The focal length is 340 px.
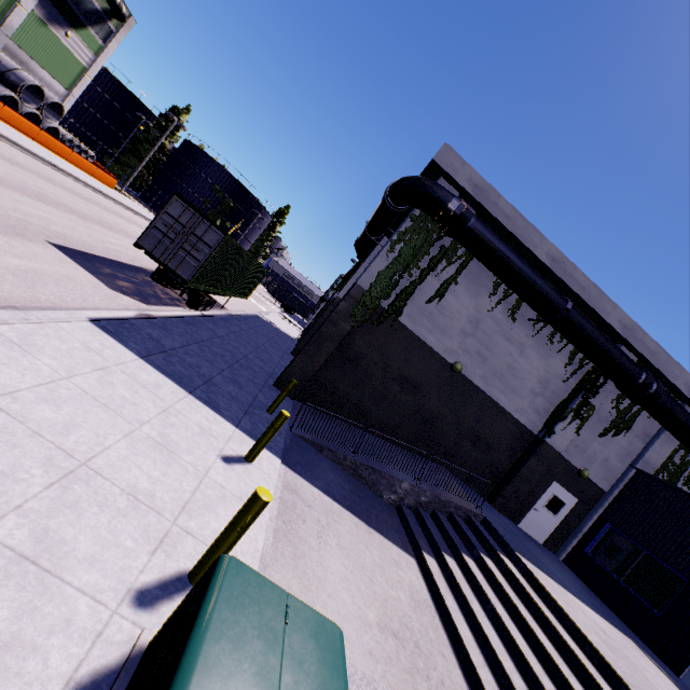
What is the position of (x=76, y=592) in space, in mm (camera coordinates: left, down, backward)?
(2240, 2061, -2873)

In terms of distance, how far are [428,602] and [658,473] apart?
14267 mm

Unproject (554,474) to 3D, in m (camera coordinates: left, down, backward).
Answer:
(-8.83, 5.47, -14.53)

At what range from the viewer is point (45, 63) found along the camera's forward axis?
31.4 metres

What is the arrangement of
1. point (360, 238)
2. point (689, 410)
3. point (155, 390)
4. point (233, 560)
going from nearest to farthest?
point (233, 560)
point (155, 390)
point (689, 410)
point (360, 238)

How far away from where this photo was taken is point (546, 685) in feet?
18.6

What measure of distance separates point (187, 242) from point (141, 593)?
11330mm

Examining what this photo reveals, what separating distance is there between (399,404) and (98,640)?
11.9m

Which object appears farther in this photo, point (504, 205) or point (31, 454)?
point (504, 205)

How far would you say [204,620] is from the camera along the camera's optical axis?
2.24m

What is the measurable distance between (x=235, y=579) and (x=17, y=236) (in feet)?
36.4

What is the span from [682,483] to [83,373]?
2196 centimetres

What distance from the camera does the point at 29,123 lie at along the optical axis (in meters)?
24.2

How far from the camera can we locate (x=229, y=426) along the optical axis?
7461 millimetres

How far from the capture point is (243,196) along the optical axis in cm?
5678

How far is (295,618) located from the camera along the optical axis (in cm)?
275

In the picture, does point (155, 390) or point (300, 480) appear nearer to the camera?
point (155, 390)

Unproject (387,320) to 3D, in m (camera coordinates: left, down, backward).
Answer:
(-1.67, -0.95, -13.55)

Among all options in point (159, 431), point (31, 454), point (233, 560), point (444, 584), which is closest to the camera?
point (233, 560)

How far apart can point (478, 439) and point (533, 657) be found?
853 centimetres

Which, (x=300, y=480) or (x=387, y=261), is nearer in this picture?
(x=300, y=480)

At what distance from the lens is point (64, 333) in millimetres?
6105

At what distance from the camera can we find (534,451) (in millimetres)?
14148
